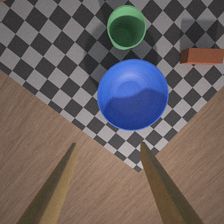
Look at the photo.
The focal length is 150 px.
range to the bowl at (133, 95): 16.7 inches
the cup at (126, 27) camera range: 14.8 inches
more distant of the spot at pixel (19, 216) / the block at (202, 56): The spot at pixel (19, 216)
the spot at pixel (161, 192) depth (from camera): 2.9 inches
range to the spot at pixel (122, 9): 11.8 inches
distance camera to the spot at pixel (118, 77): 15.8 inches
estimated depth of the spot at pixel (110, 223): 66.3 inches
